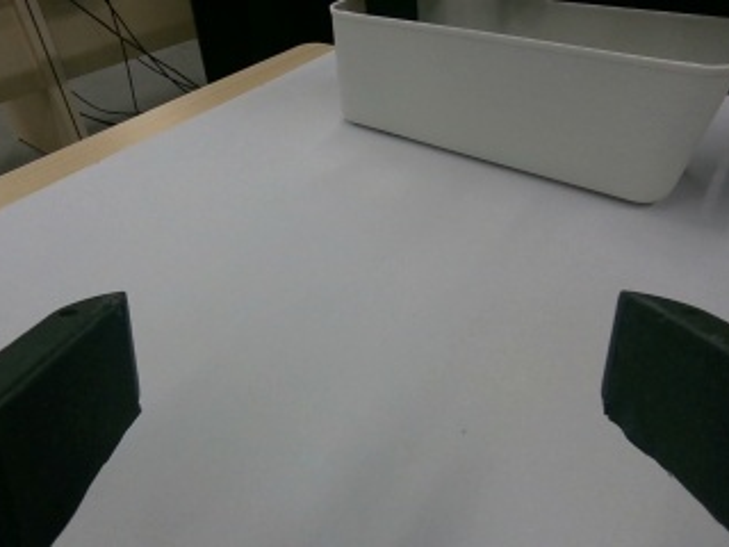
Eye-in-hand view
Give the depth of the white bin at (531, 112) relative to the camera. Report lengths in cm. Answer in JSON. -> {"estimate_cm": 34.7}
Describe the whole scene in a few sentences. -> Two dark gripper jaws reach in from the left and right edges over a white tabletop that is mostly bare. A white, open-topped plastic bin with rounded corners sits at the upper right. At the upper left, past the table's light wood-coloured edge, some thin dark cables or wires can be seen.
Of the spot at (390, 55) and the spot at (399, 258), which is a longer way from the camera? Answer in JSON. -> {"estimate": "spot at (390, 55)"}
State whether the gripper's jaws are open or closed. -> Open, spread wide apart
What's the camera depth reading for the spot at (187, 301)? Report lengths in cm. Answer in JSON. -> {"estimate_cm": 27.7}
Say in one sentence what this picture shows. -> A gripper's view of a mostly empty white table with a white plastic bin toward the back right.
